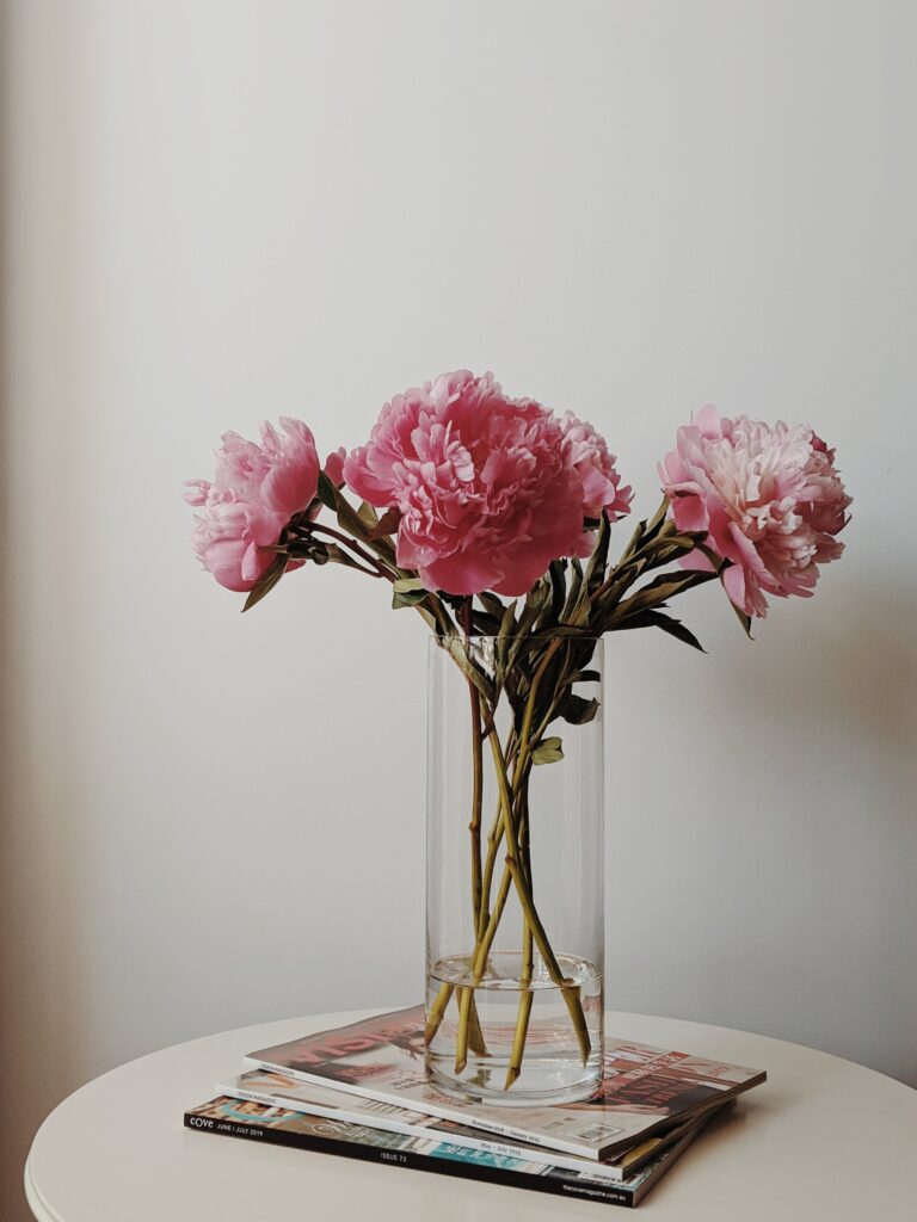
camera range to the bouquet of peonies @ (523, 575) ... 1.20 m
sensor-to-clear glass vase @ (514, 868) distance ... 1.26 m
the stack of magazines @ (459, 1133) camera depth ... 1.20 m
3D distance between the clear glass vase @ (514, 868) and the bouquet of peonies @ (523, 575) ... 0.19 m
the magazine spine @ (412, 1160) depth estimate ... 1.18 m
